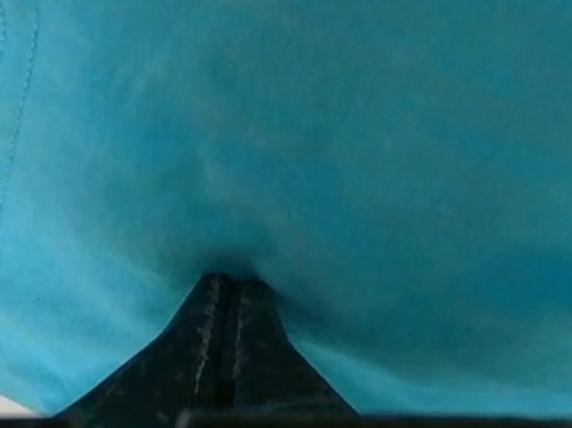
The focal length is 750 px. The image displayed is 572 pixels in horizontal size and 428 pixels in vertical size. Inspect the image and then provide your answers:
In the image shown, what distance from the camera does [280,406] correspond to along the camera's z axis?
3.32 inches

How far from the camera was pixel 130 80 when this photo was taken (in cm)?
13.4

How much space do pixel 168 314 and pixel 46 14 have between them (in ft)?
0.222

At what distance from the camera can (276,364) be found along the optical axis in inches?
3.84

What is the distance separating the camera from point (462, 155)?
11.7 cm

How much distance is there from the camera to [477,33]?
0.342 feet

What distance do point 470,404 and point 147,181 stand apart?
0.077m

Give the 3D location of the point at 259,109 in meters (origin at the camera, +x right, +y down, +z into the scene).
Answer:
(-0.005, -0.018, 0.127)

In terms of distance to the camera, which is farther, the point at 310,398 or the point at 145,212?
the point at 145,212

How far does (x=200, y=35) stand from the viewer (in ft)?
0.405

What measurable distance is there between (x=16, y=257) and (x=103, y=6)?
7.5cm

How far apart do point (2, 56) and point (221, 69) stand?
0.157 ft

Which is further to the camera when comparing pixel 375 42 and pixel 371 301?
pixel 371 301

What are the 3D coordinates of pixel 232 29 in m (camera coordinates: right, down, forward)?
(-0.009, -0.030, 0.120)

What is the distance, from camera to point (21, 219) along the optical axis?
16.8cm

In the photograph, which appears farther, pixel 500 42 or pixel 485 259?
pixel 485 259

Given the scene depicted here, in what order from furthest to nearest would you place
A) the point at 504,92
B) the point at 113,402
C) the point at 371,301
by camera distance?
the point at 371,301, the point at 504,92, the point at 113,402

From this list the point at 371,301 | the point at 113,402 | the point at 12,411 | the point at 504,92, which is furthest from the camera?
the point at 12,411

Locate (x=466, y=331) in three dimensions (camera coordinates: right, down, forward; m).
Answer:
(0.033, 0.022, 0.138)

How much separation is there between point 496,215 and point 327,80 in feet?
0.113

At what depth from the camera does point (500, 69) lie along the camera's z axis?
0.106 m

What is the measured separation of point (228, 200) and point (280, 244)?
13 millimetres

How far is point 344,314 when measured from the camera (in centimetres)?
14.6
